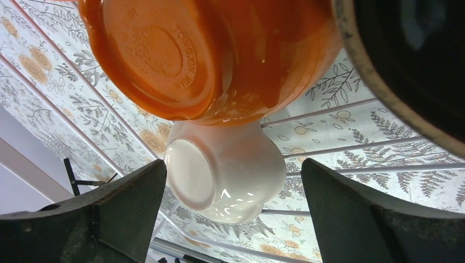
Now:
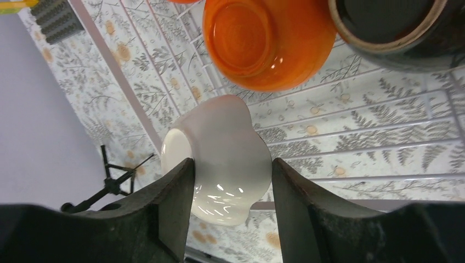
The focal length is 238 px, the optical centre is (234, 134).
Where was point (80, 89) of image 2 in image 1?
[16, 102]
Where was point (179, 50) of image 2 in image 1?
hidden
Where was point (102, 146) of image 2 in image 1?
[66, 159]
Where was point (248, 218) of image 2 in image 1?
[239, 231]
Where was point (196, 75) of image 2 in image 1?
hidden
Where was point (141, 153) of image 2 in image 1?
[107, 167]
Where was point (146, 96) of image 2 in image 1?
[88, 110]
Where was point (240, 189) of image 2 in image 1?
moved
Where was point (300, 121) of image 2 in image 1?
[282, 142]
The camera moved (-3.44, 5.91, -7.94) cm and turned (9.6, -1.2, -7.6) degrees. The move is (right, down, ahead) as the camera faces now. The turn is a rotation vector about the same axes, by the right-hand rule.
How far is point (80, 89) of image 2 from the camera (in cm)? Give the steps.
Same point in image 1: (16, 102)
Lens distortion: small
Corrected for the turn = (16, 102) rotated by (-9.6, 1.2, 7.6) degrees = (32, 115)
Shift in x = 32 - 80 = -48 px
Pixels from centre = 32 - 234 = -202 px
Depth = (focal length * move right - pixels from centre * move ahead) / shift = (238 * (-3.44) - (-202) * (-7.94)) / (-48) = (-818.72 - 1603.88) / (-48) = -2422.6 / (-48) = 50.5 cm
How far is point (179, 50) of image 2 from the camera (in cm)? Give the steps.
Same point in image 1: hidden, so can't triangulate
Depth by eye ~ 31.1 cm
